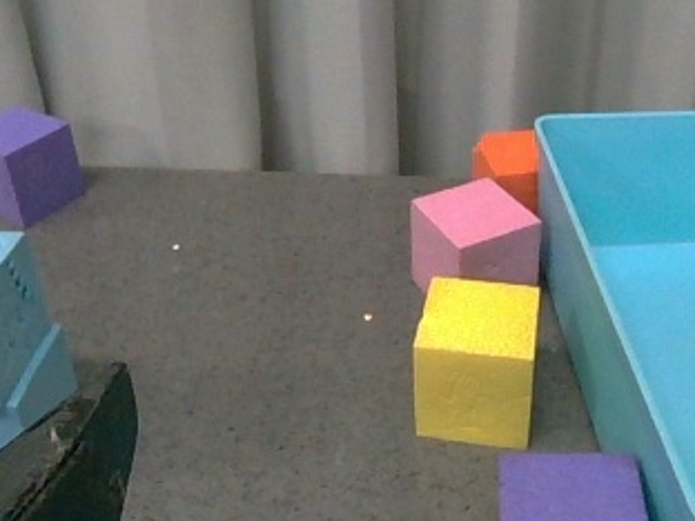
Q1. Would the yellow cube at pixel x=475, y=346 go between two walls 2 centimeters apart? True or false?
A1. false

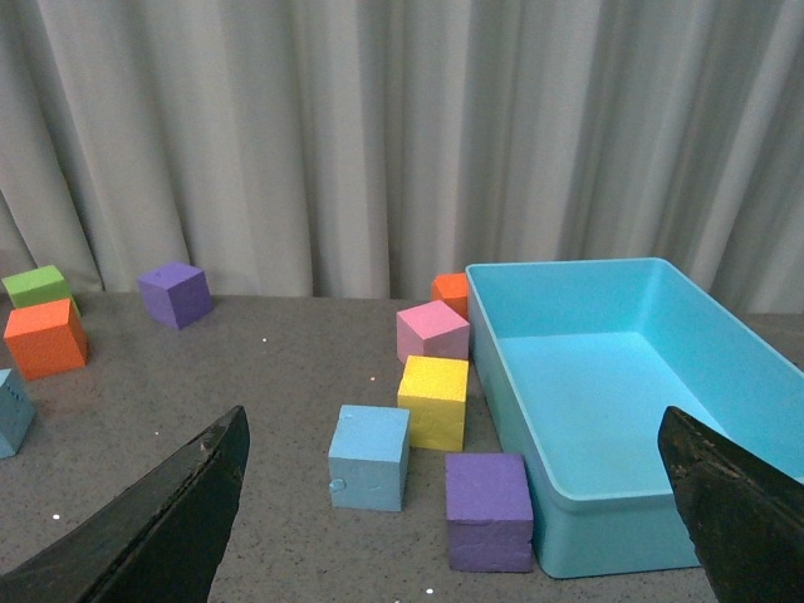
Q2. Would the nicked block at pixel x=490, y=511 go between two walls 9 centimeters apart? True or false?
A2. true

